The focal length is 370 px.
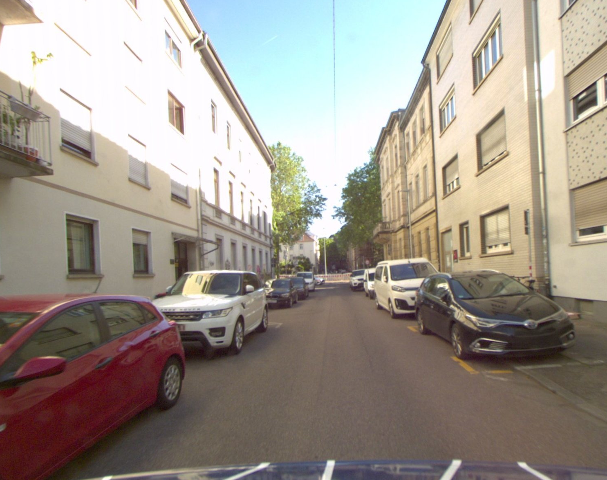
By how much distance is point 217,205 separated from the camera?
833 inches

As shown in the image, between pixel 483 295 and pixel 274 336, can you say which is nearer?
pixel 483 295

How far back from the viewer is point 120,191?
11.5 metres

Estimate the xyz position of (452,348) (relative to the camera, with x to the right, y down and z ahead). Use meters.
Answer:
(2.63, 1.91, 6.19)

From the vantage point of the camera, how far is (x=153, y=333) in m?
4.57

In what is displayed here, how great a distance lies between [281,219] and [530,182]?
108 ft

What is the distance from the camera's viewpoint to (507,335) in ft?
17.5

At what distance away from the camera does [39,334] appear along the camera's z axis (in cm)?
304

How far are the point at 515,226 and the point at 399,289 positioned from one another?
3989 millimetres

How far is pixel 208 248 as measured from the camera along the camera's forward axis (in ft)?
60.0

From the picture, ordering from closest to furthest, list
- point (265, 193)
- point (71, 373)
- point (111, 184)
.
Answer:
point (71, 373)
point (111, 184)
point (265, 193)

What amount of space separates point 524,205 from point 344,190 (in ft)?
136

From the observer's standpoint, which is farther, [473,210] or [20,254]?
[473,210]

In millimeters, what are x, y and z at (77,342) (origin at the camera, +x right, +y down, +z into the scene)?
(-1952, 896, 3329)

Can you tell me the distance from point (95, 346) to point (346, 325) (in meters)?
8.84

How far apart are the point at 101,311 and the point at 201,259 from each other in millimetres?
13426

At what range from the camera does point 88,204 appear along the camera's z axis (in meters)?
9.96

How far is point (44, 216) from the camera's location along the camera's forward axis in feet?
27.7

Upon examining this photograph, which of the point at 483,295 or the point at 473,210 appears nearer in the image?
the point at 483,295

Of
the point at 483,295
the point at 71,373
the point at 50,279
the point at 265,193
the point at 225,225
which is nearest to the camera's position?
the point at 71,373

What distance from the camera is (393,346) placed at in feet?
26.2

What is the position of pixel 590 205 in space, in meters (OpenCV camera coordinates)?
(6.64, -0.79, 8.20)

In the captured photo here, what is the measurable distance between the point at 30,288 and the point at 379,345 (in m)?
7.33
